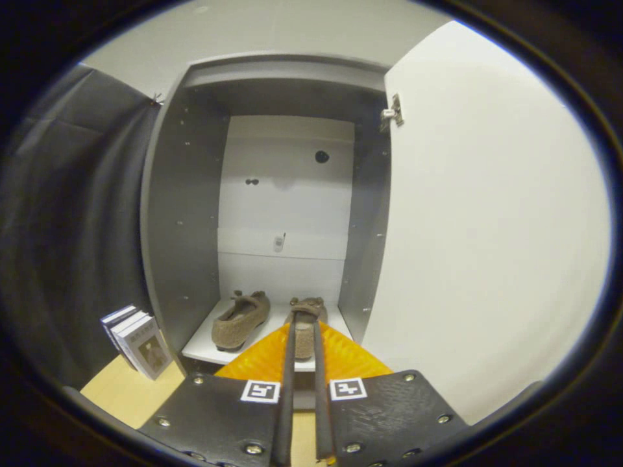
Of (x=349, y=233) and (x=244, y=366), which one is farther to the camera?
(x=349, y=233)

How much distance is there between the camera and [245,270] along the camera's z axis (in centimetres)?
56.5

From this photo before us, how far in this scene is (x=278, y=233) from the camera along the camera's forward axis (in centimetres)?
55.8

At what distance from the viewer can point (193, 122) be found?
32.8cm

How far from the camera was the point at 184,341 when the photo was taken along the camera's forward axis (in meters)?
0.330

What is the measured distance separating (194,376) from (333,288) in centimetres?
55.9

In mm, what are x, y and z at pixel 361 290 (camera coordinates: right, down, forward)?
(107, 137, 427)

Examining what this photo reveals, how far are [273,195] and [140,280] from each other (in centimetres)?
71.6

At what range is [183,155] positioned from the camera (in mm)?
328

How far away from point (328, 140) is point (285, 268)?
0.427 meters

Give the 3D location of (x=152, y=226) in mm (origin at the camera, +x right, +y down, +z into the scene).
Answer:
(-251, -17, 270)

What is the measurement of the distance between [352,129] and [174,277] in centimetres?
61.4

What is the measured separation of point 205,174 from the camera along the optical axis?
1.423 ft

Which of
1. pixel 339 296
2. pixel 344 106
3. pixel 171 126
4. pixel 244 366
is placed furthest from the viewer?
pixel 339 296

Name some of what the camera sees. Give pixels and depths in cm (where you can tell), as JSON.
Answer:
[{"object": "wooden floor", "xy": [125, 392]}, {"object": "shoe cabinet", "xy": [190, 214], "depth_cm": 38.6}, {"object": "metal hinge", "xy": [393, 113], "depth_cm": 28.9}]

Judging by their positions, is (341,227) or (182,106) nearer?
(182,106)

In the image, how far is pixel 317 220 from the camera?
56.1 centimetres

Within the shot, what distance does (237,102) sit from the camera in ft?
1.392
